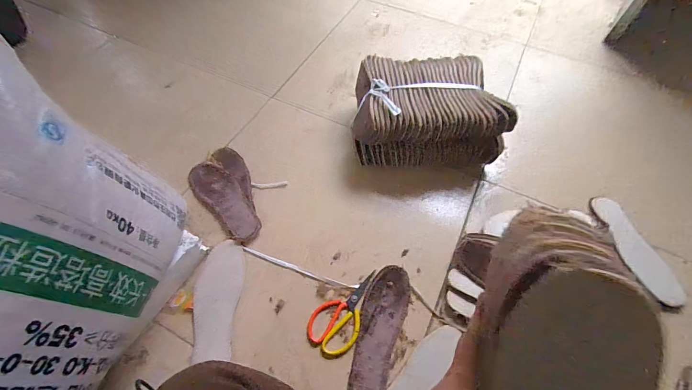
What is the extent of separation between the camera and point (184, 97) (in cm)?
84.6

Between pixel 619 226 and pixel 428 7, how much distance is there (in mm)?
932

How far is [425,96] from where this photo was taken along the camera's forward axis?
70.9 cm

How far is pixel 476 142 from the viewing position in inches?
27.88

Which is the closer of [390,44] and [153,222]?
[153,222]

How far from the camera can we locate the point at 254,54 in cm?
98.9

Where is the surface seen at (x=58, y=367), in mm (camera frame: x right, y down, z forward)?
(-318, 190, 356)

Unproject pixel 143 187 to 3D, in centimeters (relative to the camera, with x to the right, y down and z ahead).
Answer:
(-31.8, -1.2, 50.7)

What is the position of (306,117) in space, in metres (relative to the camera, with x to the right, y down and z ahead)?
(-0.106, -0.206, 0.860)

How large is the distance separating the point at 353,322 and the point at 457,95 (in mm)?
522

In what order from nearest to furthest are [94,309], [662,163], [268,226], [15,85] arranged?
[15,85] < [94,309] < [268,226] < [662,163]

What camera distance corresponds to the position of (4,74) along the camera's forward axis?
353 millimetres

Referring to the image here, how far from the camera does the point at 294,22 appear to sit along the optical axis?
42.57 inches

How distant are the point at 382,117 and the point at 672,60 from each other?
1.013 metres

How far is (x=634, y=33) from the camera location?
1.030 metres

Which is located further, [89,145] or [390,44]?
[390,44]

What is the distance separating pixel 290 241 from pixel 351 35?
75.6 cm

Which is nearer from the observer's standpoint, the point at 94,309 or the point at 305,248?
the point at 94,309

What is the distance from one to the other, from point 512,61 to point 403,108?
0.573m

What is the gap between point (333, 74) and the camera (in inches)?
38.45

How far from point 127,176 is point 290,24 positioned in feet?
2.666

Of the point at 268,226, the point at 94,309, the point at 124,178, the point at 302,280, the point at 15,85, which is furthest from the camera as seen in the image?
the point at 268,226

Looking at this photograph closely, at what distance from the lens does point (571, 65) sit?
1.014m
